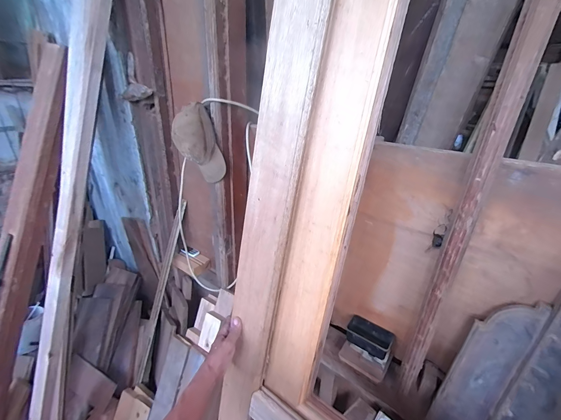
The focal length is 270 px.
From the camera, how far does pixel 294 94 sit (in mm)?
458

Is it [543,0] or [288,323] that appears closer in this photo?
[543,0]

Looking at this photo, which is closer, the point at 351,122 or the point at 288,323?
the point at 351,122

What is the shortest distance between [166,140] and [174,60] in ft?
1.091

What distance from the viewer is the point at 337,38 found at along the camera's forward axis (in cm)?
44.3

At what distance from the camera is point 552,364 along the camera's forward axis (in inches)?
21.65

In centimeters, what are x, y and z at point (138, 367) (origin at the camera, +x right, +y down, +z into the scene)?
(-73.9, 81.9, 138.7)

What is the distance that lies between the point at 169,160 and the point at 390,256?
3.404 feet

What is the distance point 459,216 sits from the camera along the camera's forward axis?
548 millimetres

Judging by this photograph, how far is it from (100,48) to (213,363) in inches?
42.03

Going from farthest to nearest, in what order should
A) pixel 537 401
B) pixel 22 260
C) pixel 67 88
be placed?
1. pixel 22 260
2. pixel 67 88
3. pixel 537 401

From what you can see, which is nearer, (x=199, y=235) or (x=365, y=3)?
(x=365, y=3)

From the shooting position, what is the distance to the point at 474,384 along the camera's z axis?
651mm

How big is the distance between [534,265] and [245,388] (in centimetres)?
72.9

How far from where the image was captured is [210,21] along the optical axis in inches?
30.48

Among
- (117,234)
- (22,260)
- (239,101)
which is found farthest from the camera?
(117,234)

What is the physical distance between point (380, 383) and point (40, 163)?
1.528m

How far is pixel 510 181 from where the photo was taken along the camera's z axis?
579 mm

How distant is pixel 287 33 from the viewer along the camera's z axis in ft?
1.460

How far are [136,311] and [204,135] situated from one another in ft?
4.347

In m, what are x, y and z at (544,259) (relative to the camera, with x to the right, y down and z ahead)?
(0.576, 0.107, 0.583)

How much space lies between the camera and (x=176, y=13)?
1007mm

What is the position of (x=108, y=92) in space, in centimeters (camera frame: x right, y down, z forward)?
(-74.9, -51.3, 116.5)
